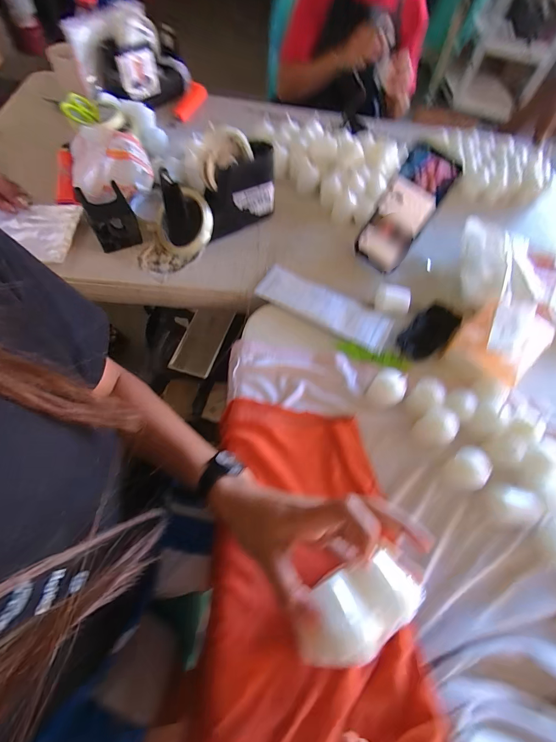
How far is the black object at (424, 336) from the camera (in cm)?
46.2
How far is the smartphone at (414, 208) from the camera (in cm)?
47.4
